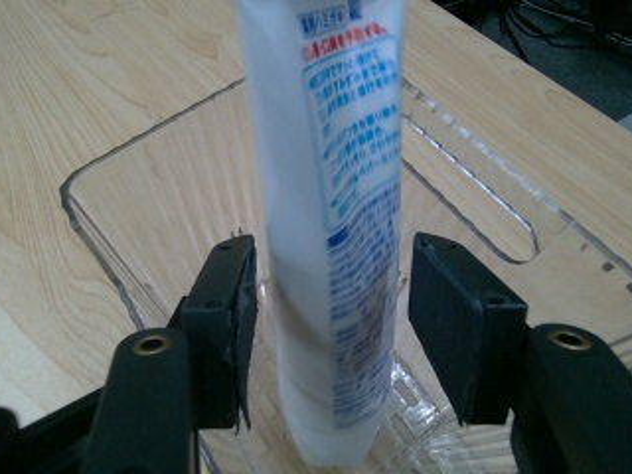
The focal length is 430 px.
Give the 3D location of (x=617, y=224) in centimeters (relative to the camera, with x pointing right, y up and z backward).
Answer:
(16.8, 0.7, -24.5)

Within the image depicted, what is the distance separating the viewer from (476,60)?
1.042 feet

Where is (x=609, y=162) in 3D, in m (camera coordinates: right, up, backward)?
(0.180, 0.046, -0.270)

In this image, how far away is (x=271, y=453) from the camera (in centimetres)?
16.9

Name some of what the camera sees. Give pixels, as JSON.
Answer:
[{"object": "clear plastic bin", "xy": [119, 168]}]

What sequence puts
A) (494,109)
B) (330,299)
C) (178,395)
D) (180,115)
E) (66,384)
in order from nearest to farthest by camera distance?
1. (178,395)
2. (330,299)
3. (180,115)
4. (66,384)
5. (494,109)

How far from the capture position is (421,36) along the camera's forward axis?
32.8cm

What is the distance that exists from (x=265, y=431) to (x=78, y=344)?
0.306 ft

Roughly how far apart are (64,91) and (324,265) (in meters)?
0.268

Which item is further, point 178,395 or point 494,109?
point 494,109

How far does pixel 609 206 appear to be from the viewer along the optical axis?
251 millimetres

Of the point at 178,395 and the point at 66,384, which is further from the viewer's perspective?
the point at 66,384

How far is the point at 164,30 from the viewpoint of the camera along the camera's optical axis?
0.313 metres

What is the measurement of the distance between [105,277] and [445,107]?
232mm

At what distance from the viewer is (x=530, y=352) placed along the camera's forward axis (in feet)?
0.222

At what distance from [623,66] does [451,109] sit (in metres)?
1.568

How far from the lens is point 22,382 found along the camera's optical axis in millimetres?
178

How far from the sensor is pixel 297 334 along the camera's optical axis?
10.1cm
